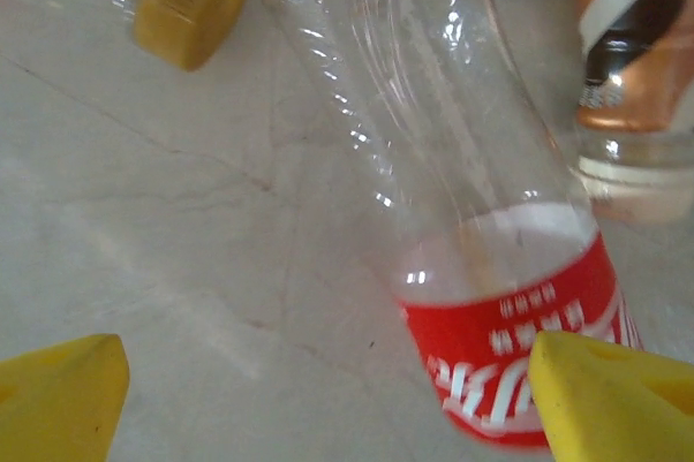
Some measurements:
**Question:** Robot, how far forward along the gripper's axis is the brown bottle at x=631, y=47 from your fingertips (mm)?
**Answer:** The brown bottle at x=631, y=47: 60 mm.

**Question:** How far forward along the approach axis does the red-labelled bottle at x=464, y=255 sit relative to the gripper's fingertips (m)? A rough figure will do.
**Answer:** That'd be 0.03 m.

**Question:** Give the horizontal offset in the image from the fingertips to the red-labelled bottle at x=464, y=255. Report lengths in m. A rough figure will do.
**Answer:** Close to 0.04 m right.

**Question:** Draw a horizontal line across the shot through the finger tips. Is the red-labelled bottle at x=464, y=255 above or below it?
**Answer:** The red-labelled bottle at x=464, y=255 appears above the finger tips in the shot.

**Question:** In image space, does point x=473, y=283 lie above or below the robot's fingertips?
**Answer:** Point x=473, y=283 appears above the robot's fingertips in the photo.

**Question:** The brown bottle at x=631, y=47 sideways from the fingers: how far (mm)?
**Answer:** From here, 84 mm right.

